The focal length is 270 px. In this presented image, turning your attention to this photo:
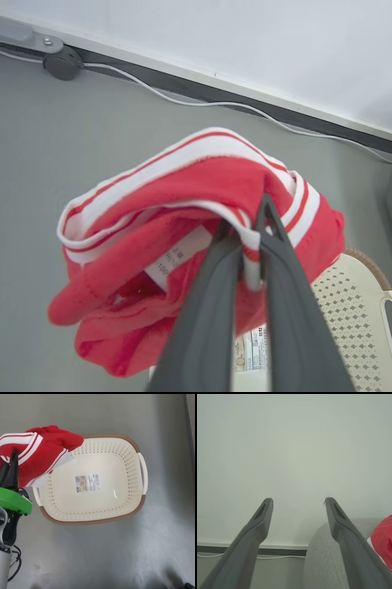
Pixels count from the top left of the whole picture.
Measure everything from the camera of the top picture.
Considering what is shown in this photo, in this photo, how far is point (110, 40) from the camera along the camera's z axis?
45.1 centimetres

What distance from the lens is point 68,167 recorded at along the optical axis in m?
0.41

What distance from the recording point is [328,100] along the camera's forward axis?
1.683 feet

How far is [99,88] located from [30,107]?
11.0 centimetres

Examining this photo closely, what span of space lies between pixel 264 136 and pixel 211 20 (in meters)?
0.23

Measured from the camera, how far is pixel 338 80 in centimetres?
47.1

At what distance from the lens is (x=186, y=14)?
39.9cm

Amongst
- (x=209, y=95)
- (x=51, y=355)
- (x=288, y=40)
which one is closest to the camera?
(x=51, y=355)

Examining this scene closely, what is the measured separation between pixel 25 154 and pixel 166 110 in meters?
0.23

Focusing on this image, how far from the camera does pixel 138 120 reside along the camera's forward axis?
1.546ft

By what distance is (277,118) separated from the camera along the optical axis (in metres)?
0.55

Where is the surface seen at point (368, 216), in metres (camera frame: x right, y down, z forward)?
(0.356, 0.045, 0.502)

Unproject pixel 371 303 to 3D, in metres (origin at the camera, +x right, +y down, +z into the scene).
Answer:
(0.216, 0.135, 0.300)

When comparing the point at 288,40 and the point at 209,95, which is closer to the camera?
the point at 288,40

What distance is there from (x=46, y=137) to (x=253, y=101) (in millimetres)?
364

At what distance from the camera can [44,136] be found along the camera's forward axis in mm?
419

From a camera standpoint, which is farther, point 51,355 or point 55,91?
point 55,91
